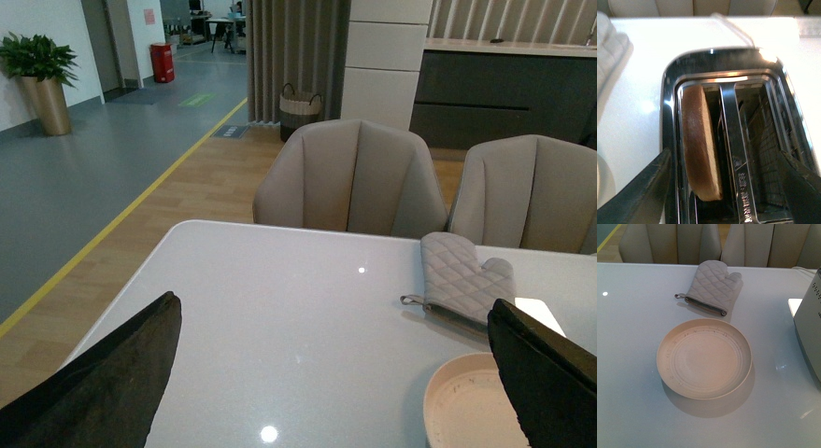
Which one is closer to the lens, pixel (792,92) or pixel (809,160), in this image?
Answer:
That's pixel (809,160).
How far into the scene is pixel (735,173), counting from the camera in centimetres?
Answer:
It's 17.4 centimetres away.
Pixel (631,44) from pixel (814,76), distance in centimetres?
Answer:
Roughly 46.0 centimetres in a straight line.
